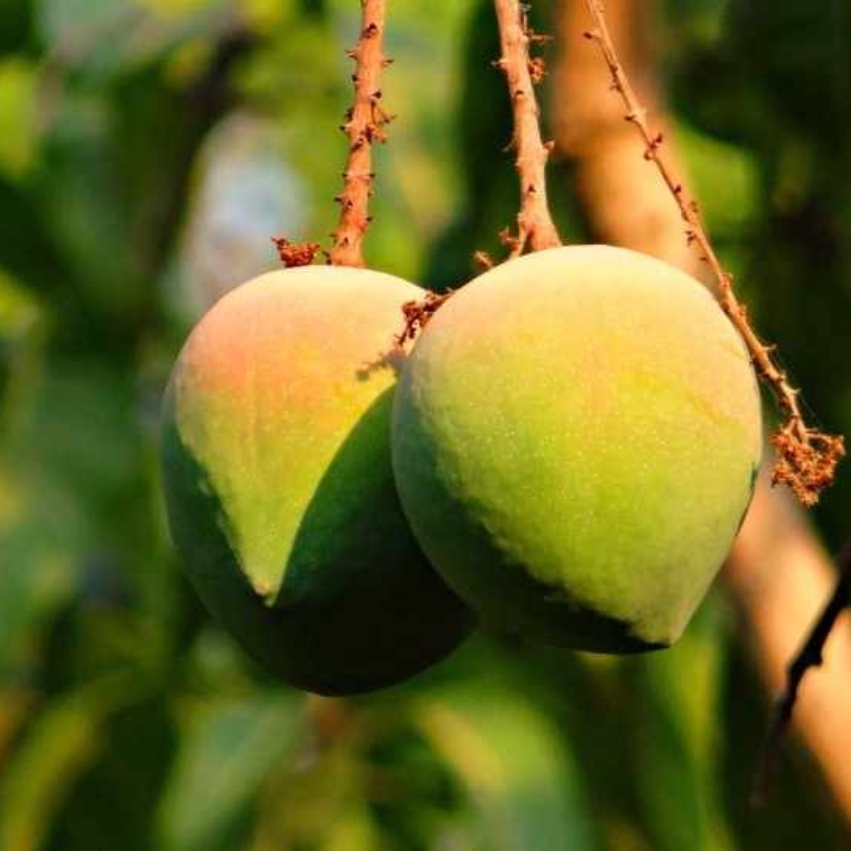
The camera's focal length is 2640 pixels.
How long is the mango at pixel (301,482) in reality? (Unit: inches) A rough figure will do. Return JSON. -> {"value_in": 4}
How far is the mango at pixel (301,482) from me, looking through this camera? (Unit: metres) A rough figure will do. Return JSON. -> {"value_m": 0.62}
